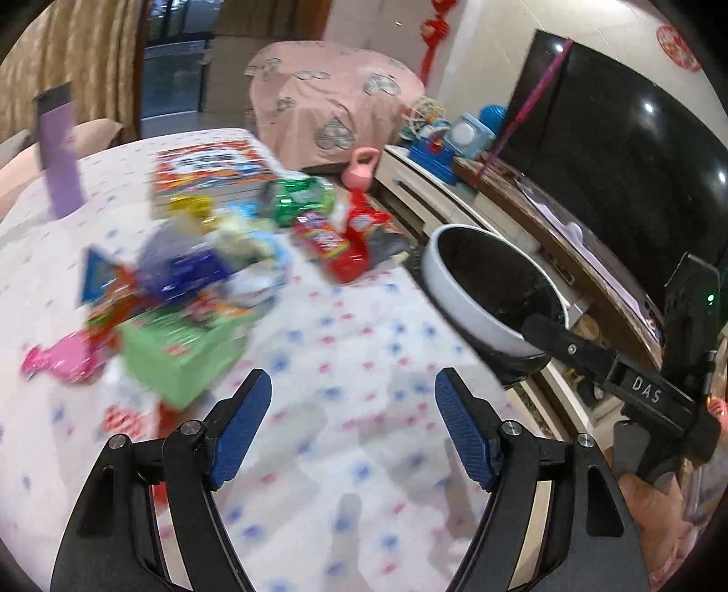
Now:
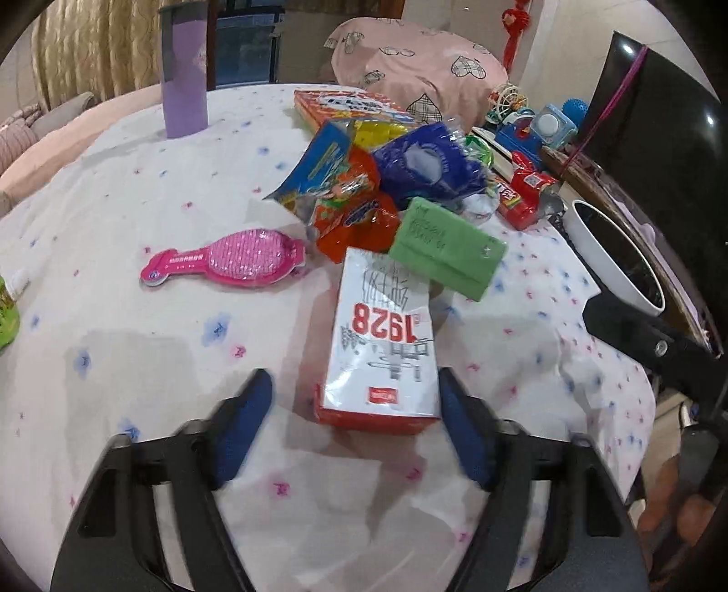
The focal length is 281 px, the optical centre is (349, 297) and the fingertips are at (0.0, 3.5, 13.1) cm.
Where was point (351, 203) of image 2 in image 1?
[118, 312]
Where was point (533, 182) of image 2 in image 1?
[360, 225]
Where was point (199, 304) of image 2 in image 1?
[42, 398]
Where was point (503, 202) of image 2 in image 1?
[323, 255]
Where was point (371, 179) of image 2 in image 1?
[131, 288]
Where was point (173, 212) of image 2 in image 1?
[41, 309]
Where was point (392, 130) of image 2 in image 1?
[200, 203]
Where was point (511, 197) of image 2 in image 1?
[333, 248]
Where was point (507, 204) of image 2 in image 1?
[327, 256]
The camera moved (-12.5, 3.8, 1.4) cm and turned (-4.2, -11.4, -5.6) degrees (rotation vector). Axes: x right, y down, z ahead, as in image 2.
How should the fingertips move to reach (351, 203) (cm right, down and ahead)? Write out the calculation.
Match in image 1: (118, 312)
Lens distortion: too large to triangulate
Estimated depth: about 14.5 cm
Right of the camera: about 0.1 cm
Down from the camera: about -5.1 cm
From the fingertips = (right, down, depth) - fingertips = (0.1, -5.1, 14.5) - (0.0, 3.5, 13.1) = (0.1, -8.6, 1.4) cm
Between the fingers? no
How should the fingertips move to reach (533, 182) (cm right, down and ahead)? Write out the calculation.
Match in image 1: (360, 225)
Lens distortion: too large to triangulate
Estimated depth: about 22.8 cm
Right of the camera: about 19.2 cm
Down from the camera: about -12.0 cm
From the fingertips = (right, down, depth) - fingertips = (19.2, -12.0, 22.8) - (0.0, 3.5, 13.1) = (19.2, -15.5, 9.7) cm
Between the fingers? no
